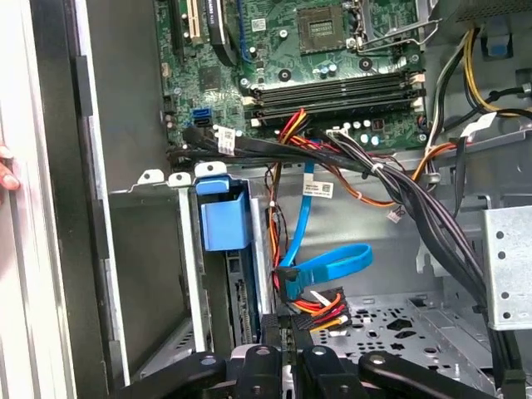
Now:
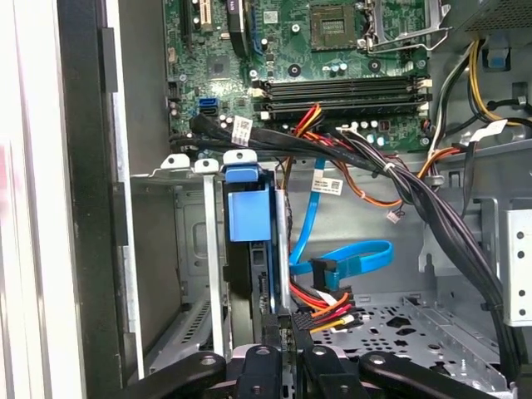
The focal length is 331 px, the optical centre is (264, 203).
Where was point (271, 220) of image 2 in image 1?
[244, 229]
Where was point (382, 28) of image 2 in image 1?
[371, 26]
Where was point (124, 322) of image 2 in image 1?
[109, 331]
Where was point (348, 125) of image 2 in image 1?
[339, 127]
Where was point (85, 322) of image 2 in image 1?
[72, 331]
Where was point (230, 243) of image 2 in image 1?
[206, 253]
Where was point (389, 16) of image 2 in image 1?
[378, 12]
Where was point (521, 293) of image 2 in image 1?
[504, 295]
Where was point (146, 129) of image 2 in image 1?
[138, 144]
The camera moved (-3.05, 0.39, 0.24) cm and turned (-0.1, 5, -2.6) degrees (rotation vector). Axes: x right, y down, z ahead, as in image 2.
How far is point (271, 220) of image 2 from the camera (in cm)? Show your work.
Match in image 1: (244, 229)
Lens distortion: small
Without the rotation = (244, 229) rotated by (0.1, -5, 2.6) degrees = (214, 227)
Parallax in x = 214 - 271 = -57 px
Pixels from centre = 214 - 264 = -50 px
Depth = (focal length * move right - pixels from centre * move ahead) / parallax = (331 * (-3.05) - (-50) * 0.24) / (-57) = (-1009.55 - (-12)) / (-57) = -997.55 / (-57) = 17.5 cm
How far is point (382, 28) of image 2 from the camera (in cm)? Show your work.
Match in image 1: (371, 26)
Lens distortion: small
Without the rotation = (371, 26) rotated by (0.1, -5, 2.6) degrees = (348, 34)
Parallax in x = 348 - 382 = -34 px
Pixels from centre = 348 - 264 = 84 px
Depth = (focal length * move right - pixels from centre * move ahead) / parallax = (331 * (-3.05) - 84 * 0.24) / (-34) = (-1009.55 - 20.16) / (-34) = -1029.71 / (-34) = 30.3 cm
